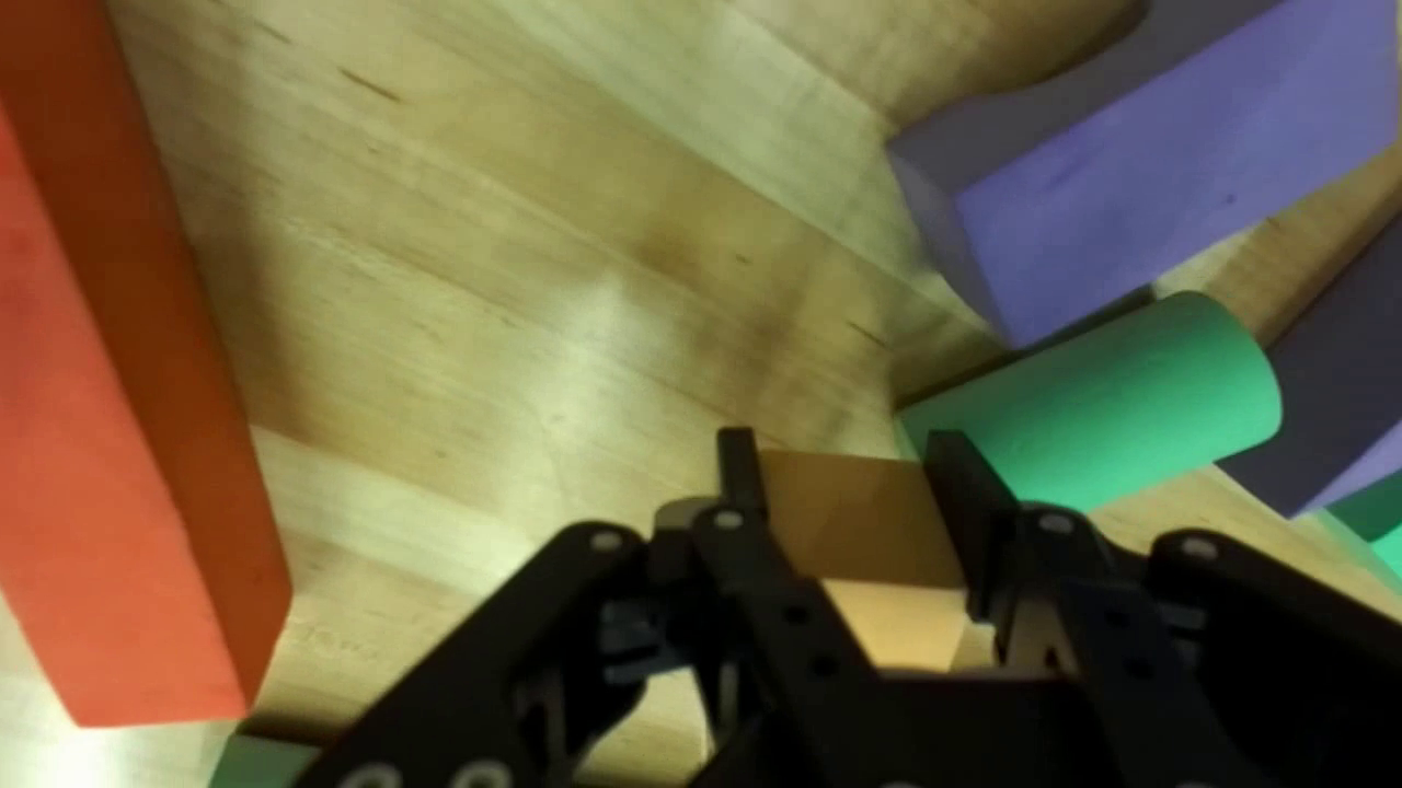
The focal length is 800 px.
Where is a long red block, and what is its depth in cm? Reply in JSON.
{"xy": [87, 493], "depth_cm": 14.7}
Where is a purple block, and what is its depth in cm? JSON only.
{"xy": [1184, 187], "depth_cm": 14.0}
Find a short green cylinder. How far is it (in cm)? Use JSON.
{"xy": [1106, 401], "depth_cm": 16.9}
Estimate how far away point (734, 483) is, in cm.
14.2
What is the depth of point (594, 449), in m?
0.201
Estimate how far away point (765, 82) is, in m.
0.161
